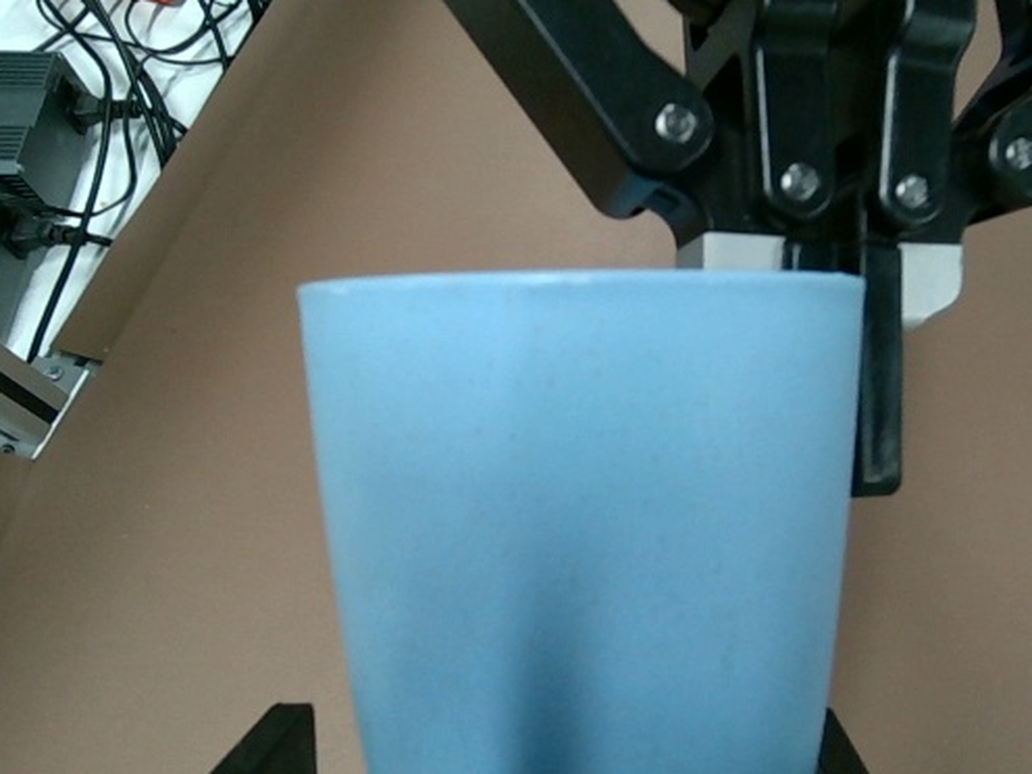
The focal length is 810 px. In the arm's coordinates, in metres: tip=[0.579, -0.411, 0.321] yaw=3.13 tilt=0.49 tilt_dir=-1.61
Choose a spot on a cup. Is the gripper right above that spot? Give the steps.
Cup: pixel (585, 471)
Spot straight below the gripper: (557, 721)
Gap right in the picture ≈ 0.008 m
Gap up in the picture ≈ 0.019 m
Picture right, in the arm's axes = (cos(yaw), sin(yaw)) = (cos(3.13), sin(3.13)) = (-1.000, 0.012)
Picture up, in the arm's axes = (-sin(yaw), cos(yaw)) = (-0.012, -1.000)
Move = gap right × picture right + gap up × picture up = 0.008 × (-1.000, 0.012) + 0.019 × (-0.012, -1.000) = (-0.008, -0.019) m
Goal = tip + move = (0.579, -0.411) + (-0.008, -0.019) = (0.571, -0.430) m
Distance to move = √((-0.008)² + (-0.019)²) = 0.021 m
Lined up (within 0.02 m)? 0.021 ≥ 0.02, so no
